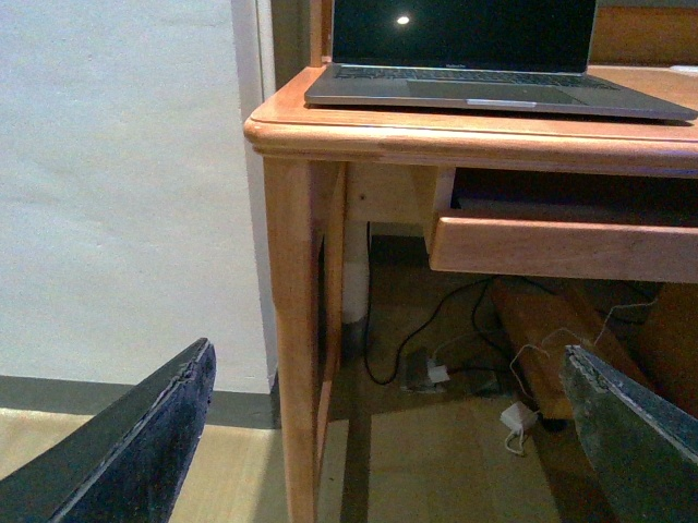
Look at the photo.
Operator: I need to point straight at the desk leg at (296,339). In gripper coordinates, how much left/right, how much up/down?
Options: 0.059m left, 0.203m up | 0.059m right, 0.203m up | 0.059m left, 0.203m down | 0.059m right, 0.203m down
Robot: 0.059m left, 0.203m down
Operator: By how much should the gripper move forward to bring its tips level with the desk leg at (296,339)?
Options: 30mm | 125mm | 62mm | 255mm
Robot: 255mm
